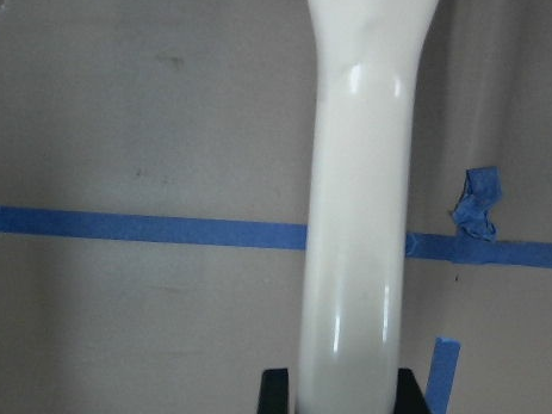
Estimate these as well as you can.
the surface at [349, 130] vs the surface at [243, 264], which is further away The surface at [243, 264].
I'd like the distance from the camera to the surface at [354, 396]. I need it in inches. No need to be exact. Approx. 5 inches.
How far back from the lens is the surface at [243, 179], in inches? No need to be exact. Approx. 8 inches.
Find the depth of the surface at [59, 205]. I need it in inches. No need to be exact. Approx. 8 inches.
